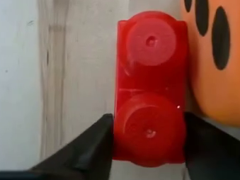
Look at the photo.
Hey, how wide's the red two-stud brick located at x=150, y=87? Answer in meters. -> 0.03
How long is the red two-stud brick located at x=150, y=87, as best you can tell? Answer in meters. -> 0.06
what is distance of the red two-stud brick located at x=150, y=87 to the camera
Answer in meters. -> 0.09
